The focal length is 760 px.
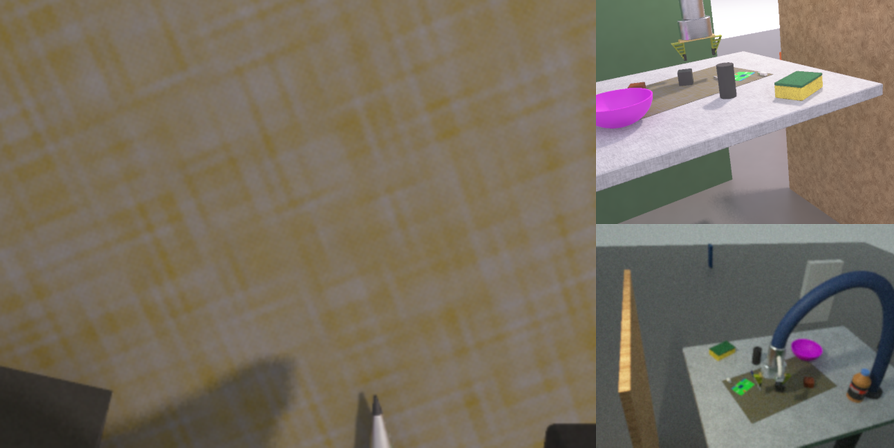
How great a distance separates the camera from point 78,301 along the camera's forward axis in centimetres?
15.7

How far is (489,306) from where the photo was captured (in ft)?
0.54

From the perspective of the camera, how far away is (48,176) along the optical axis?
149 mm

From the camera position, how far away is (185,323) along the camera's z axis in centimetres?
16.0

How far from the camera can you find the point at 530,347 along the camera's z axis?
168mm

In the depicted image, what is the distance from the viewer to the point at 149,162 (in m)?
0.15

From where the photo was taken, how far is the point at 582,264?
163 millimetres

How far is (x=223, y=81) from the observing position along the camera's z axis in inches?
5.76

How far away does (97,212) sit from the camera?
15.2cm
